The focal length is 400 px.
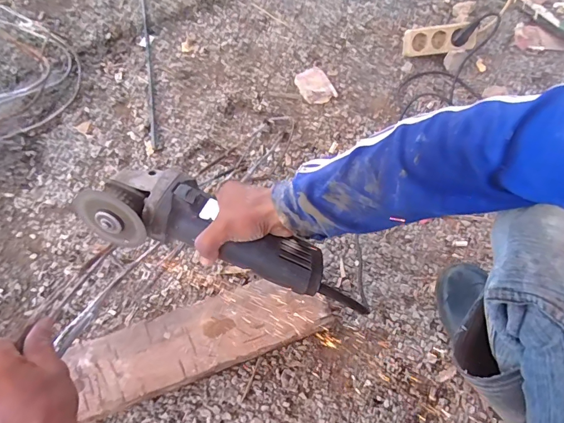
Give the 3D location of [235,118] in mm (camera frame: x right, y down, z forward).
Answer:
(-94, -190, 817)

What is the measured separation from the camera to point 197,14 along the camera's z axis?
0.939m

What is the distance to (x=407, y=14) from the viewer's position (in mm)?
973

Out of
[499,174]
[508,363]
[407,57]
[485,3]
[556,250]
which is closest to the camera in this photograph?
[556,250]

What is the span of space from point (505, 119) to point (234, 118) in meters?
0.604

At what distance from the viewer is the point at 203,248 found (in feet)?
1.395

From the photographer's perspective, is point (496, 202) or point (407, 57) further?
point (407, 57)

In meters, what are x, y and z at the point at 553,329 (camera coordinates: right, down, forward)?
(0.185, 0.080, 0.264)

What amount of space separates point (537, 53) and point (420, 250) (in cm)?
60.9

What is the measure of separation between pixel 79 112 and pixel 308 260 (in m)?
0.620

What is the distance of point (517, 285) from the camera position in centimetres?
27.1

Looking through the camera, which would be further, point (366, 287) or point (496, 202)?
point (366, 287)

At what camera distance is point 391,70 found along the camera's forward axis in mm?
883

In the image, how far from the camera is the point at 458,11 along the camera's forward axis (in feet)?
3.169

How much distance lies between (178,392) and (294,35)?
76.8 cm

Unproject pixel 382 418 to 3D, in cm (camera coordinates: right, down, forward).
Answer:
(14.5, 29.7, 56.8)

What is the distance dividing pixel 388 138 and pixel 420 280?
1.257ft

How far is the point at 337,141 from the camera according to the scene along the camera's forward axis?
0.796 meters

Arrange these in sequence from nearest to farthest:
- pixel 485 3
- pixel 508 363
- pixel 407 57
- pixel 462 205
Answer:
pixel 462 205
pixel 508 363
pixel 407 57
pixel 485 3

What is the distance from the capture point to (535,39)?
92.0 cm

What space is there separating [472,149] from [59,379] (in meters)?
0.375

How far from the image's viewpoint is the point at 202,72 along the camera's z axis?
2.857 ft

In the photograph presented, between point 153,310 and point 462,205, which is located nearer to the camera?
point 462,205
